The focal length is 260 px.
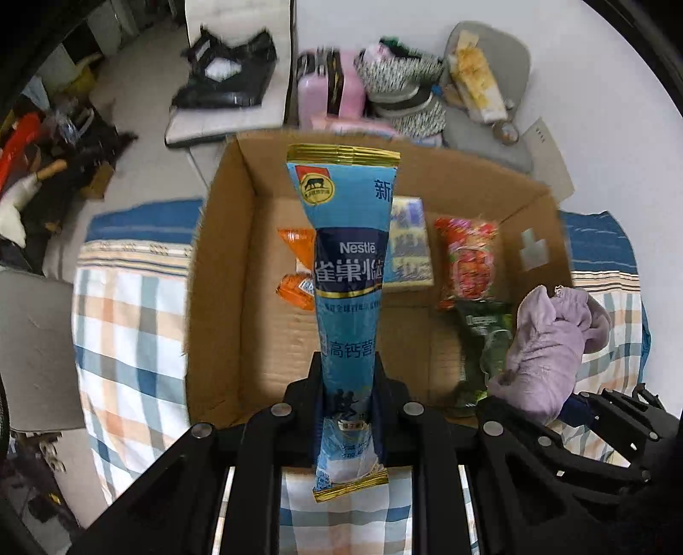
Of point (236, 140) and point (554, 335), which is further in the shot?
point (236, 140)

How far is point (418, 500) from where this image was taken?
0.152 ft

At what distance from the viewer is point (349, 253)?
0.07 metres

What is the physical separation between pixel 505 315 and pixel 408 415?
0.22 meters

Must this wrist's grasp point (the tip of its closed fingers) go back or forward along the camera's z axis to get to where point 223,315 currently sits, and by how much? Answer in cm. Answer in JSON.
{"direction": "forward", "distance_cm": 6.8}

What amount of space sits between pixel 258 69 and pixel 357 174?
3.050 feet

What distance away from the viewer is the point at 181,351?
235 millimetres

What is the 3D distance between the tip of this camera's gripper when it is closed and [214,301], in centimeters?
11.5

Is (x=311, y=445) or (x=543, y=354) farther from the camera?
(x=543, y=354)

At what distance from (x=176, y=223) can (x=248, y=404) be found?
0.22 metres

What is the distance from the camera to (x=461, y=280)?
0.25 meters

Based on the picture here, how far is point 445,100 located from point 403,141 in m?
0.84

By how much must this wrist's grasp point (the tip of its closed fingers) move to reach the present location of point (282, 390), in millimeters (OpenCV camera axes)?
(-59, 64, 109)

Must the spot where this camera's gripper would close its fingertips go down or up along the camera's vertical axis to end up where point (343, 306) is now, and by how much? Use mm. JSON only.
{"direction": "up", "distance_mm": 30}

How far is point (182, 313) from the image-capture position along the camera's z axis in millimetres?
243

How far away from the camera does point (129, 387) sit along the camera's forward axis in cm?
21.3

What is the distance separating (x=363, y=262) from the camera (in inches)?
2.91

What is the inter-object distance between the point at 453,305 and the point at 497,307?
0.05 meters

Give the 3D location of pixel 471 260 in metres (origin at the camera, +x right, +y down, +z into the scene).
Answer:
(0.136, -0.030, 0.256)

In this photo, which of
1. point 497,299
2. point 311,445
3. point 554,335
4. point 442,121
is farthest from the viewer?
point 442,121

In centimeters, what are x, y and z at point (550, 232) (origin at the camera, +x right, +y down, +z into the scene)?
(22.5, -6.1, 21.5)

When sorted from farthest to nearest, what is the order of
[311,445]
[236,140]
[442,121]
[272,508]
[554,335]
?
[442,121] > [236,140] > [554,335] > [311,445] > [272,508]

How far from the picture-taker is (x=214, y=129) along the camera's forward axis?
2.021ft

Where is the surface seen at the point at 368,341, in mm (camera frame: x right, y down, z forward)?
(8, 17, 83)

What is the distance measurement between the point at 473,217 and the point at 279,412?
312 mm

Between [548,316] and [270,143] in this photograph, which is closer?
[548,316]

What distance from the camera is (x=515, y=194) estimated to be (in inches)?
9.22
